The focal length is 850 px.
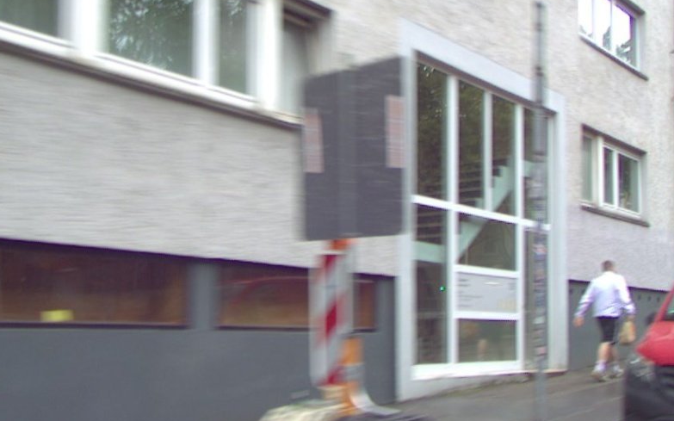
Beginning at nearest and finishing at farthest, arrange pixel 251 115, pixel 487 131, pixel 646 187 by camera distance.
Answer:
pixel 251 115, pixel 487 131, pixel 646 187

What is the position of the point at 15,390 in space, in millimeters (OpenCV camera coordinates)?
(-2451, 1316, 6164)

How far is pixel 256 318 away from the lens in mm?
9145

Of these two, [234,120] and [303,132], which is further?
[234,120]

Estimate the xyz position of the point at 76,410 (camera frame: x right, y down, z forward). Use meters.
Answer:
(-2.11, 1.55, 6.61)

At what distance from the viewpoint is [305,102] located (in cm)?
683

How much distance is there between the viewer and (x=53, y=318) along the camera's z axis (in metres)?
6.76

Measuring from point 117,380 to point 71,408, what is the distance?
19.5 inches

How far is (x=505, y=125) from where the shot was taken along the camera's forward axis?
15.2 metres

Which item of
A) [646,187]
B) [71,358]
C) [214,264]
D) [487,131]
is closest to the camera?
[71,358]

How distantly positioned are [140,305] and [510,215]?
6.94 metres

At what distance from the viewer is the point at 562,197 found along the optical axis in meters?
14.5

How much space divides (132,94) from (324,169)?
1.92 meters

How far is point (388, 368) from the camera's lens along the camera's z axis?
33.8 ft

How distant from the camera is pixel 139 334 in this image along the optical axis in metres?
7.24

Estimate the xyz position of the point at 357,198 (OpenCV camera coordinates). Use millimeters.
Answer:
(128, -84, 6456)

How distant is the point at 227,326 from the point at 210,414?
0.83 m

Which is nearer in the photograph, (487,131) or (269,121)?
(269,121)

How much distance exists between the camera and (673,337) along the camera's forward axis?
820 cm

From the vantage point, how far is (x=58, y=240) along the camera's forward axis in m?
6.59

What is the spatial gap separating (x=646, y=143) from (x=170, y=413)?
1309 cm

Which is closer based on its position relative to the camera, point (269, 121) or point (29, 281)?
point (29, 281)

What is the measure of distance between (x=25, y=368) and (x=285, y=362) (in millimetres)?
3144
